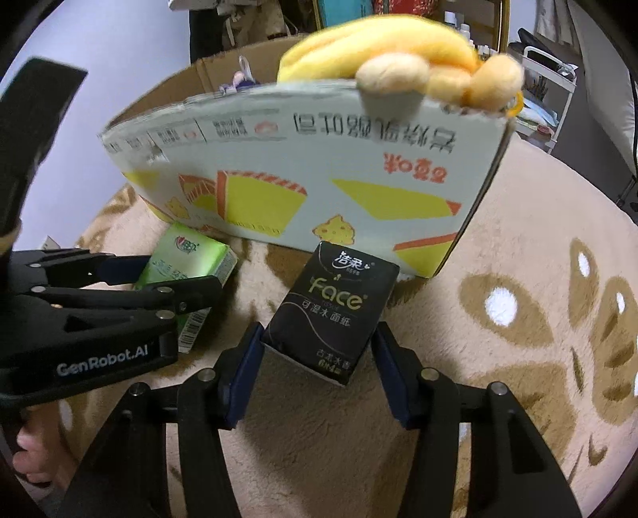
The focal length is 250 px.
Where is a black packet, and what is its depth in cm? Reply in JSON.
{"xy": [326, 319], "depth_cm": 10.4}
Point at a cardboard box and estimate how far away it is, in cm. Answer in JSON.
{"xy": [293, 164], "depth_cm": 9.2}
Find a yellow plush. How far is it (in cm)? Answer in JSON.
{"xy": [455, 74], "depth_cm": 4.5}
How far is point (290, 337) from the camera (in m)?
0.099
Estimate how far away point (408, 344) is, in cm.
12.5
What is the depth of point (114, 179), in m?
0.742
